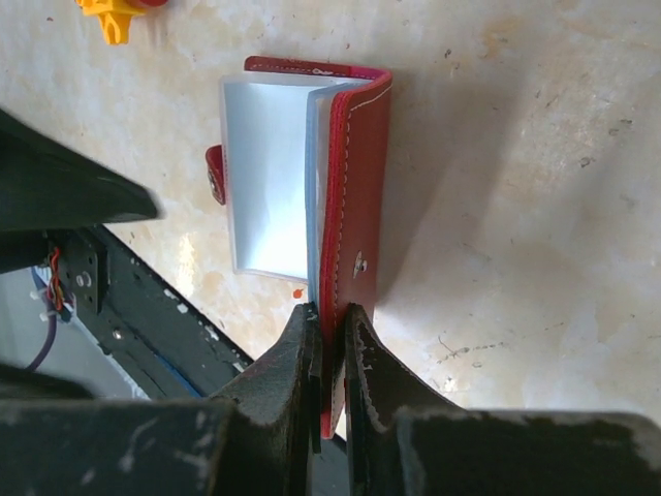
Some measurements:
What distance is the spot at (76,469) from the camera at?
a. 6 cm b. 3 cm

b

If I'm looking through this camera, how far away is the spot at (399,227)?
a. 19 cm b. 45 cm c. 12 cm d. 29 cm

a

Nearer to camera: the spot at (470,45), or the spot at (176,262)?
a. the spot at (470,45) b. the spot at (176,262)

a

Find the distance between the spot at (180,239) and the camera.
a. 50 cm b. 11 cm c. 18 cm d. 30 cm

d

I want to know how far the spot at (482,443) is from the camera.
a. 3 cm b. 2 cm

a

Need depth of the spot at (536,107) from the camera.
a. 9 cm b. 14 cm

b

